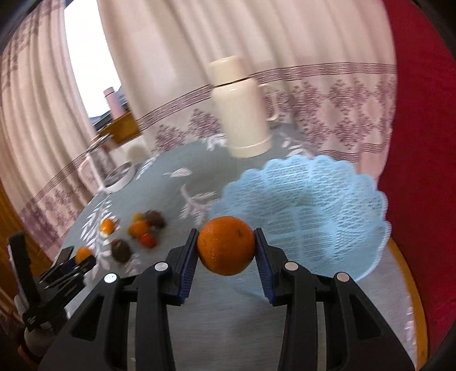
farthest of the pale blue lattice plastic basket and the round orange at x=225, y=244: the pale blue lattice plastic basket
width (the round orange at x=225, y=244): 3.7 centimetres
